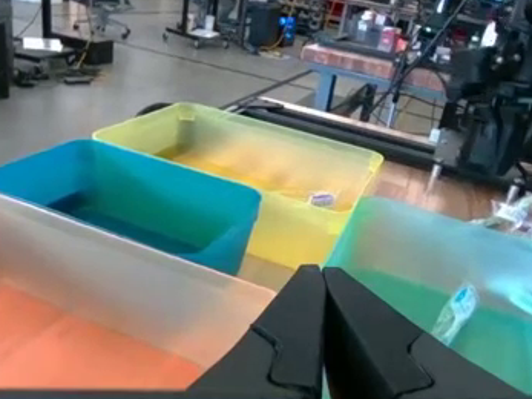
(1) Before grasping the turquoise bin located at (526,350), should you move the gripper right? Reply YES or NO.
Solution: YES
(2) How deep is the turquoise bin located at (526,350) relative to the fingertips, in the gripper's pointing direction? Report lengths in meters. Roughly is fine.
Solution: About 0.24 meters
